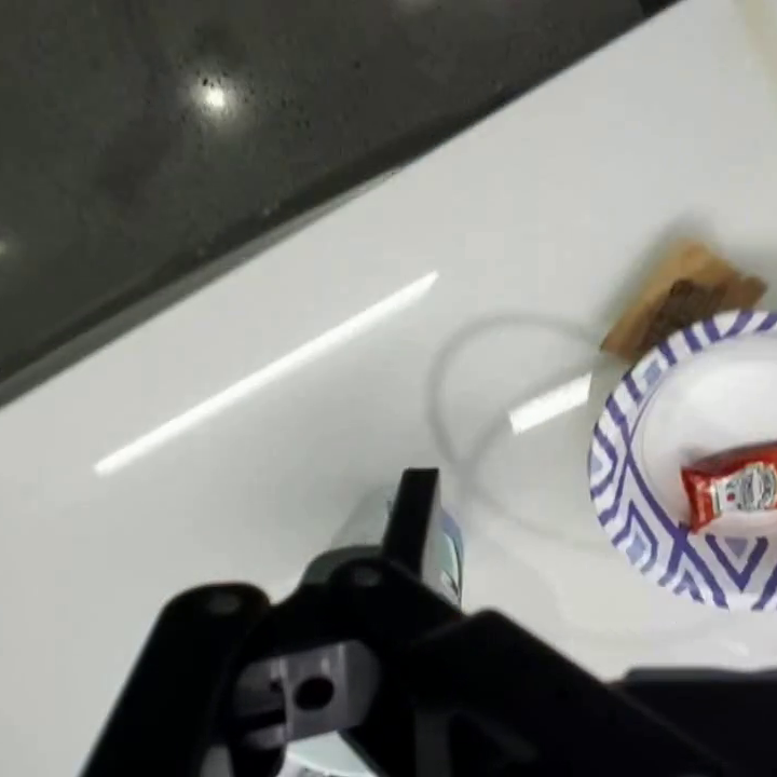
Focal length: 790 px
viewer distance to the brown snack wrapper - 329 mm
